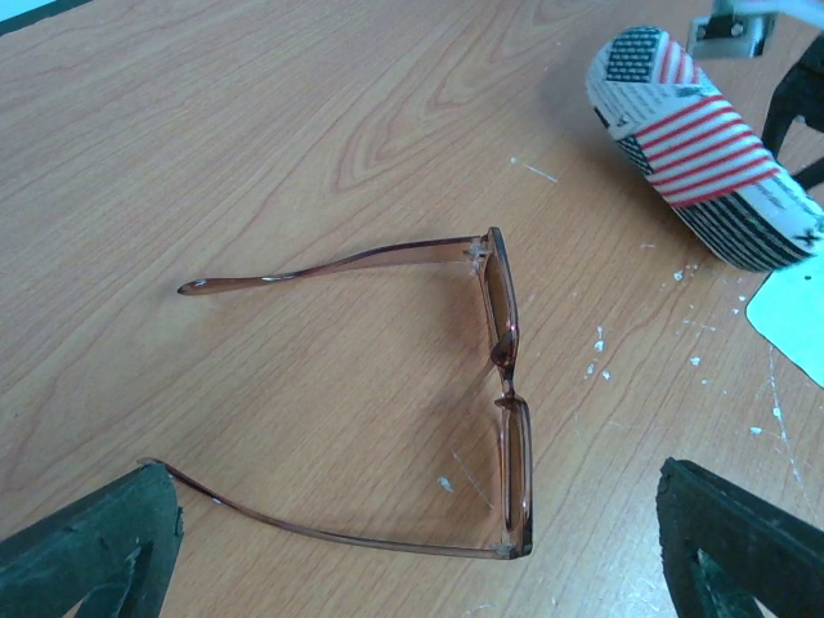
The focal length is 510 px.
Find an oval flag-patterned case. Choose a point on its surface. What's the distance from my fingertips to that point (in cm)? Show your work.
Where the fingertips would meet: at (414, 495), depth: about 9.5 cm
Oval flag-patterned case: at (659, 106), depth: about 27.6 cm
Forward = object depth - fingertip depth = 27.6 - 9.5 = 18.1 cm
Right of the fingertips: about 13.8 cm
Down from the fingertips: about -14.8 cm
Total distance = sqrt(forward^2 + right^2 + down^2) = sqrt(18.1^2 + 13.8^2 + (-14.8)^2) = 27.1 cm
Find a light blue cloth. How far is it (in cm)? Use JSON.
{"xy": [786, 312], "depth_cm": 31.3}
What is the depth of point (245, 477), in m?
0.208
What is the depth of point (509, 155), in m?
0.323
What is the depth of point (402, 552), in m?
0.208
